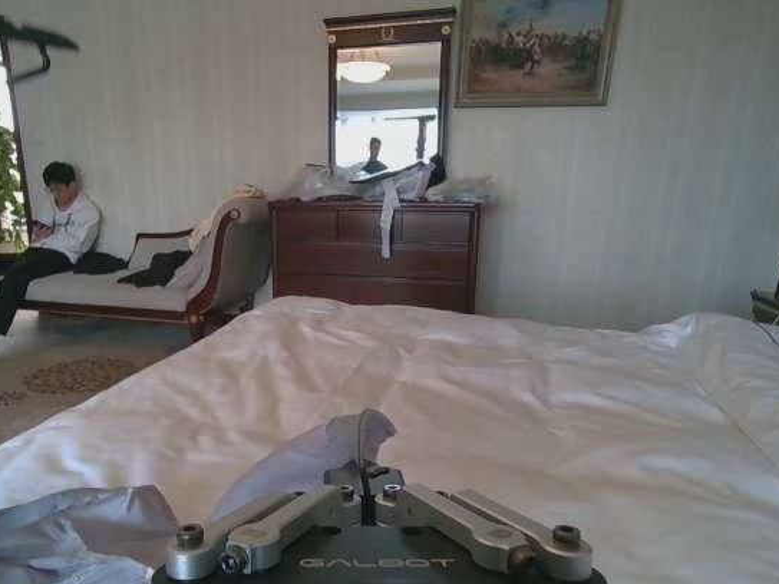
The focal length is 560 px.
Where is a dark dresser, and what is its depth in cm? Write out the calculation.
Position in the image: (326, 240)
Endpoints: (274, 249), (476, 258)
Size in the image = sqrt((476 - 274)^2 + (258 - 249)^2) = 202 px
Physical size ≈ 113.9 cm
Depth = focal length * physical size / size in the image = 560 * 113.9 / 202 = 315.8 cm
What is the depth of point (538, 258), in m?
3.34
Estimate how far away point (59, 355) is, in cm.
335.2
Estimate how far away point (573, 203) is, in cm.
321.2
